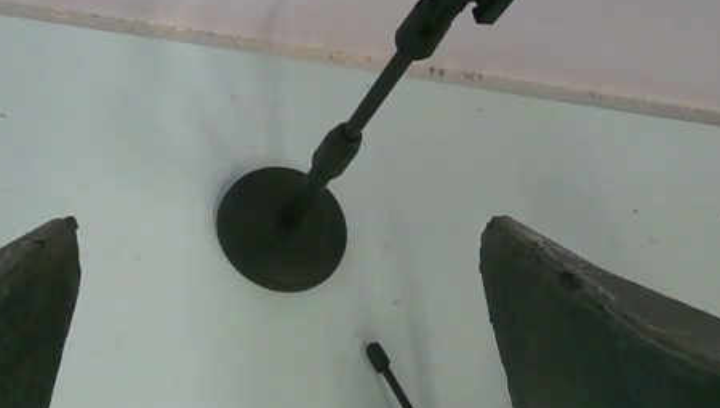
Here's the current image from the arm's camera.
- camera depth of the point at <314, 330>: 54.9 centimetres
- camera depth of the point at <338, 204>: 59.7 centimetres
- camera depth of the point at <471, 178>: 69.2 centimetres
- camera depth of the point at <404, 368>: 56.5 centimetres
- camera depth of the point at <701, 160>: 84.6 centimetres
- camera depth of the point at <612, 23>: 73.4 centimetres
